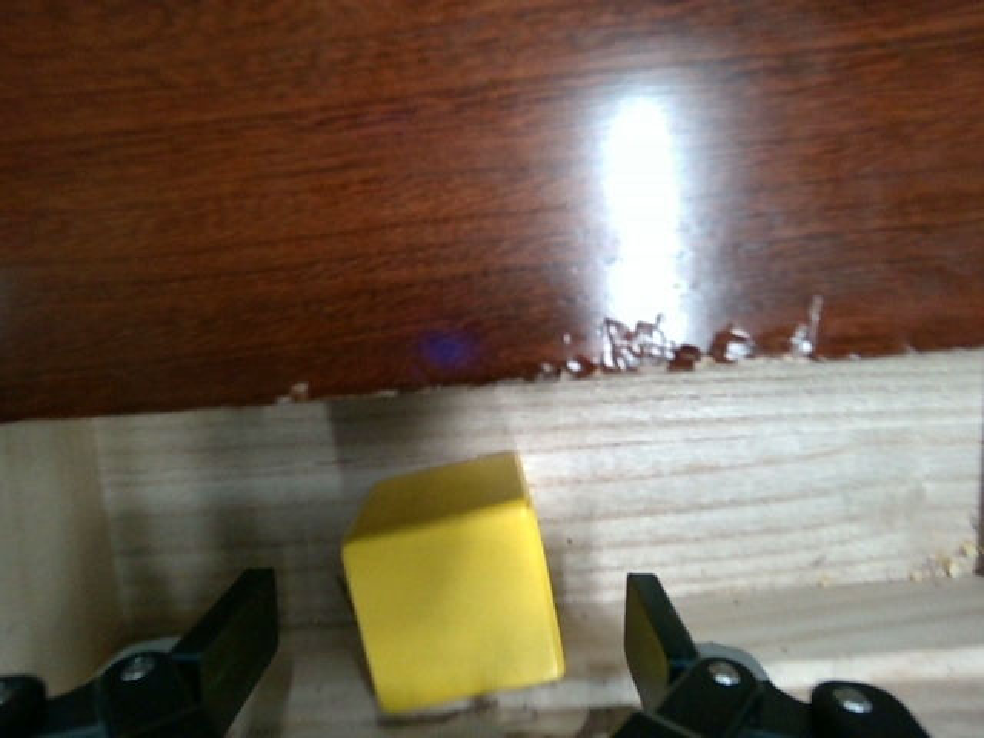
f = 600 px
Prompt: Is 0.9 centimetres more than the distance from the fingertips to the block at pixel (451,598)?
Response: no

